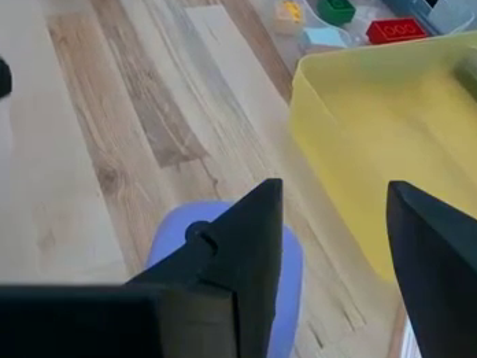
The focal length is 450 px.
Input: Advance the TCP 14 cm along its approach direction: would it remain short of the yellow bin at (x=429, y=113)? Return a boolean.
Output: true
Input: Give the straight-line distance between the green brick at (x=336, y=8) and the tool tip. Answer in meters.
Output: 0.431 m
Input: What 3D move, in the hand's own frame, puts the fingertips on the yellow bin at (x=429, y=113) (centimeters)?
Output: 13.0 cm to the right, 10.3 cm down, 34.8 cm forward
